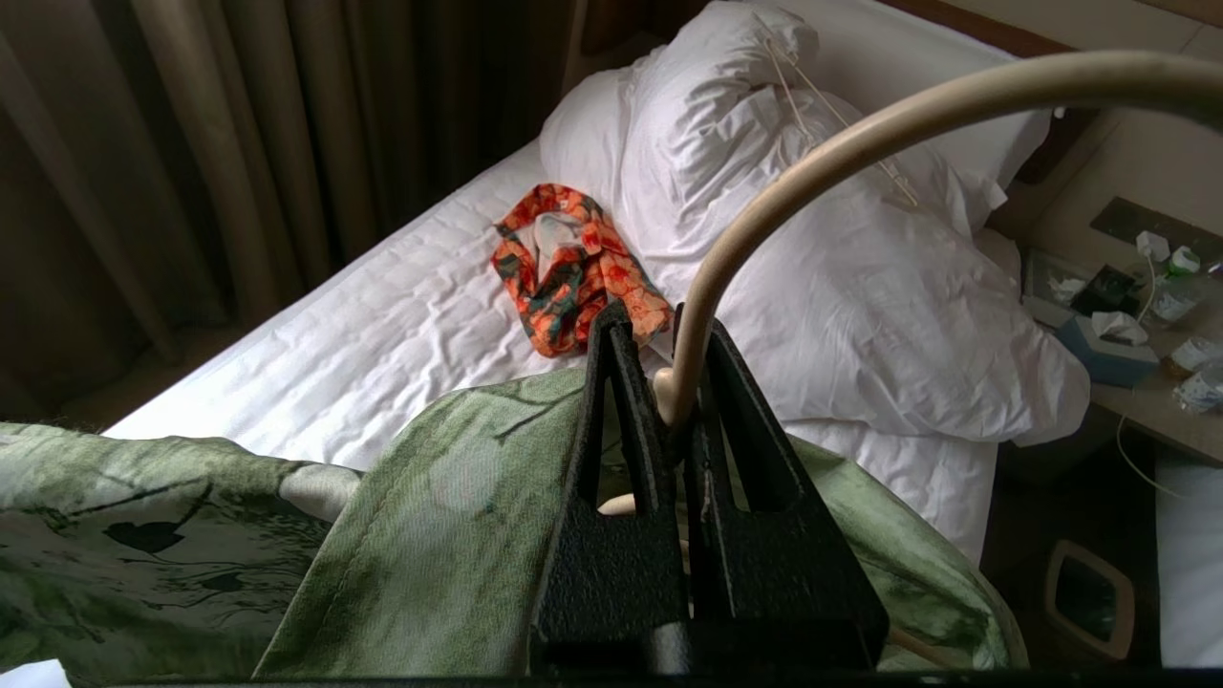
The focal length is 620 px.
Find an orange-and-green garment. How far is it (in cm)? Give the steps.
Position in the image: (573, 278)
Edges: (518, 314), (624, 242)
Size in the image = sqrt((624 - 518)^2 + (314 - 242)^2) = 128 px
Physical size: about 23.3 cm
Depth = focal length * physical size / size in the image = 620 * 23.3 / 128 = 112.9 cm
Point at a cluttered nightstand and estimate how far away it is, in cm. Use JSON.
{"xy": [1147, 382], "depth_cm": 141.1}
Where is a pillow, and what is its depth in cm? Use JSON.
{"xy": [812, 268], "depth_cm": 97.4}
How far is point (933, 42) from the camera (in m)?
1.266
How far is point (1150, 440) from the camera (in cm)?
144.3
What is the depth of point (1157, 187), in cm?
145.0
